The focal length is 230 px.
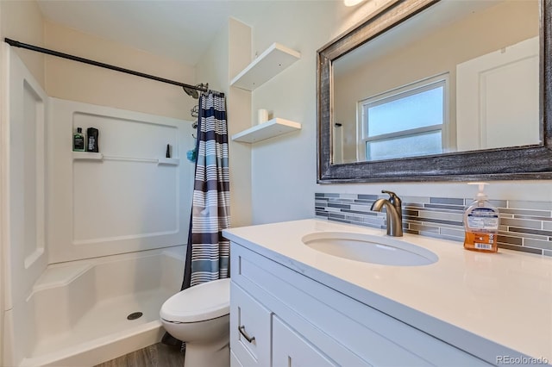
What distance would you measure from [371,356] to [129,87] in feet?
8.57

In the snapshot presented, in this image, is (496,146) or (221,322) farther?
(221,322)

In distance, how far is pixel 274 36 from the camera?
5.21 ft

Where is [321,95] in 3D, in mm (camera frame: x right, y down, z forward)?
(241, -471, 1224)

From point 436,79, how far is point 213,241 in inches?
57.6

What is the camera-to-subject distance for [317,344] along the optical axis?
1.77ft

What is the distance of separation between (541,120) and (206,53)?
2.34 m

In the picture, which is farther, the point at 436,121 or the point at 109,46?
the point at 109,46

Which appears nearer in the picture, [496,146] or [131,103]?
[496,146]

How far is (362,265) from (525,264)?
391mm

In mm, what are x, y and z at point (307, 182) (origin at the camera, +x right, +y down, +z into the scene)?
(181, -7, 1324)

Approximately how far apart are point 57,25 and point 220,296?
2481mm

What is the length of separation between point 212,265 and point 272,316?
3.21 feet

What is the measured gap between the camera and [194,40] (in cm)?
204

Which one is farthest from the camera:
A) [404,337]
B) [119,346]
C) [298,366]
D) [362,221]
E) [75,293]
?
[75,293]

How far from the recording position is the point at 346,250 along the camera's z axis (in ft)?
3.06

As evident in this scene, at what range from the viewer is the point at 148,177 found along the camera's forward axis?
7.20 feet

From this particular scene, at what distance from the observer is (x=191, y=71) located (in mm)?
2490

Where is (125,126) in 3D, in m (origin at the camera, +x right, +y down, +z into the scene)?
(-1.36, -0.52, 2.08)

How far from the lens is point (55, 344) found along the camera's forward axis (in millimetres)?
1443

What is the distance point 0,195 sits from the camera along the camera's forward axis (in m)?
1.11

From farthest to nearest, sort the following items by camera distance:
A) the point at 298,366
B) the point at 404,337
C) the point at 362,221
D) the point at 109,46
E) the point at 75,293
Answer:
the point at 109,46 → the point at 75,293 → the point at 362,221 → the point at 298,366 → the point at 404,337

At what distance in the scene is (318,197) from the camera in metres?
1.24
